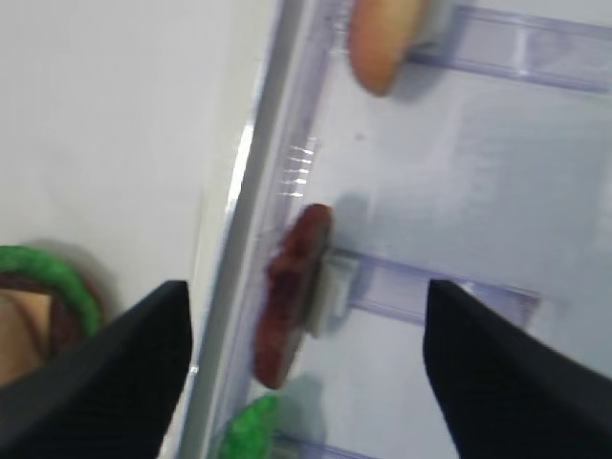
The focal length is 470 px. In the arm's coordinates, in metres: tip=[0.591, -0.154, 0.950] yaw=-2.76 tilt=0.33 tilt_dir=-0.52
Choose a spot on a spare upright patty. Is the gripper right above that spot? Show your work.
Spare upright patty: at (292, 297)
Going straight down, the gripper lands at: (361, 225)
Offset right in the image: about -0.022 m
Offset up in the image: about -0.019 m
Image right, in the arm's axes = (cos(yaw), sin(yaw)) = (cos(-2.76), sin(-2.76)) = (-0.928, -0.372)
Image up, in the arm's axes = (-sin(yaw), cos(yaw)) = (0.372, -0.928)
Move = offset right * image right + offset up * image up = -0.022 * (-0.928, -0.372) + (-0.019) * (0.372, -0.928) = (0.013, 0.026) m
New position = tip + move = (0.591, -0.154) + (0.013, 0.026) = (0.604, -0.128) m
Length of the move = sqrt(0.013^2 + 0.026^2) = 0.029 m
Lined up (within 0.02 m)? 0.029 >= 0.02, so no
